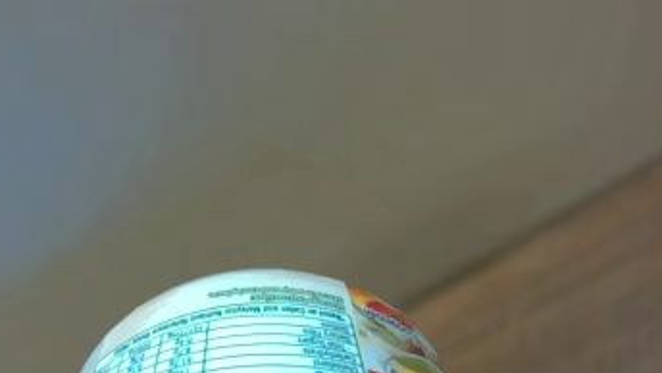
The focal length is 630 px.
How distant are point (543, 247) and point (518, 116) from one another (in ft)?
0.297

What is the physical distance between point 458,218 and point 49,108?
193 millimetres

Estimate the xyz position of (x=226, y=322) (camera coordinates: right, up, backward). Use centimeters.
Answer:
(-1.4, -1.8, -8.1)

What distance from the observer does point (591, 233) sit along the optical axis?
0.346m

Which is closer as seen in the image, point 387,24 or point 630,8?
point 387,24

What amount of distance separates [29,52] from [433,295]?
229 millimetres

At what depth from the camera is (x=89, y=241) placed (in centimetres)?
21.8

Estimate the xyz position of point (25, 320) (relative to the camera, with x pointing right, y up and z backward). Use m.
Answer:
(-0.114, -0.050, -0.222)

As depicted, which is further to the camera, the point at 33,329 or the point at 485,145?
the point at 485,145

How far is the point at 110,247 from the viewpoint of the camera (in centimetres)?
22.4

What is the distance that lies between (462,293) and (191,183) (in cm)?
17.0

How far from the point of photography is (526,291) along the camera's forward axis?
0.326m

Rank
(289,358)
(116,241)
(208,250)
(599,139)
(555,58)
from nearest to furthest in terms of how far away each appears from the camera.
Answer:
1. (289,358)
2. (116,241)
3. (208,250)
4. (555,58)
5. (599,139)

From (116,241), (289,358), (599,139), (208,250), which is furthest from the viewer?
(599,139)

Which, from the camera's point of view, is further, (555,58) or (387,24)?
(555,58)

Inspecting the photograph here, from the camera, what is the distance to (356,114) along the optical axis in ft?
0.809

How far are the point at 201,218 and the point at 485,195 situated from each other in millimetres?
141

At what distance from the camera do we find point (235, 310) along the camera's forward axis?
83 mm

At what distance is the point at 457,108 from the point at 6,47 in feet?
0.571

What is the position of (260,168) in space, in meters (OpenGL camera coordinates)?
(-0.027, 0.007, -0.238)

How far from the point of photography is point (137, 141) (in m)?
0.209

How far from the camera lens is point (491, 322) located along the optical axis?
1.034 feet

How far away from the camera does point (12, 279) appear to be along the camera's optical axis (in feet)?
0.695
